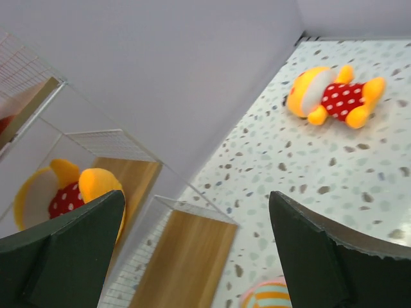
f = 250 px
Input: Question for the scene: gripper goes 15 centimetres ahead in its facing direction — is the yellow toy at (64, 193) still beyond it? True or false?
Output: false
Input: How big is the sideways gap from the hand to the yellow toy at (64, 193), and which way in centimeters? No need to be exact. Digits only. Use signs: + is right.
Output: -17
